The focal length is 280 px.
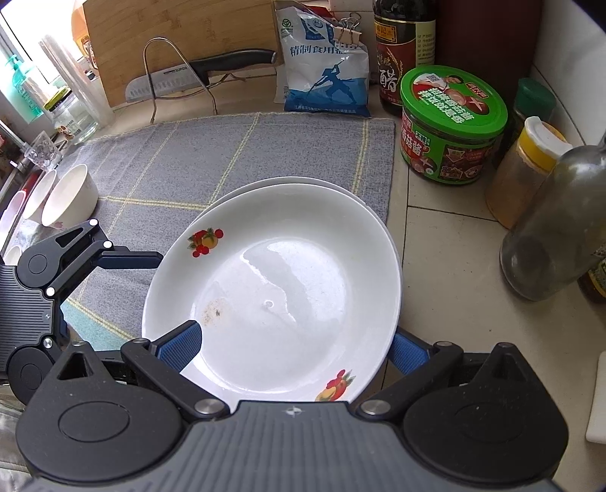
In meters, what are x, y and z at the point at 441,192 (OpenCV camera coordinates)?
(0.141, -0.065, 0.241)

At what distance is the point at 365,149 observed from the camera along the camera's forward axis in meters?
0.28

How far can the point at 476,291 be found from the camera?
0.19 metres

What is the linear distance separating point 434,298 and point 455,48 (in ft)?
0.86

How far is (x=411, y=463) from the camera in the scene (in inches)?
1.46

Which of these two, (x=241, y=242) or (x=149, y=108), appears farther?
(x=149, y=108)

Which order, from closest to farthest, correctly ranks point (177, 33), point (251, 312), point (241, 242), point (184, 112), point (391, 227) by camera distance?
point (251, 312) → point (241, 242) → point (391, 227) → point (177, 33) → point (184, 112)

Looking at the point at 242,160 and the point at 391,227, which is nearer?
the point at 391,227

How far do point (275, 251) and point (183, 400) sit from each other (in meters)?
0.13

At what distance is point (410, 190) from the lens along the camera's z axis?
248 mm

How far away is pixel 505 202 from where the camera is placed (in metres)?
0.20

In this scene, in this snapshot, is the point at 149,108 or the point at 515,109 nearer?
the point at 515,109

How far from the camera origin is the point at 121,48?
0.31 m

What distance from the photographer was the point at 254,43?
297mm

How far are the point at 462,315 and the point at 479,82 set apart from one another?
0.23 meters

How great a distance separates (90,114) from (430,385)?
0.72 m

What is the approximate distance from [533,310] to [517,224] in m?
0.07

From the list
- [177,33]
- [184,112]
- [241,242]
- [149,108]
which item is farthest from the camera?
[149,108]

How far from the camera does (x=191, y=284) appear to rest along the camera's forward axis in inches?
7.21

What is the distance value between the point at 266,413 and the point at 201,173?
0.31 m

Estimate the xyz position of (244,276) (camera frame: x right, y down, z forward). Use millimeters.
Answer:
(-31, 11, 179)

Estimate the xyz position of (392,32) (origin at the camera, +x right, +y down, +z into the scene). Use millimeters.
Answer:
(100, -231, 206)

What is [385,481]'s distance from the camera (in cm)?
3.4
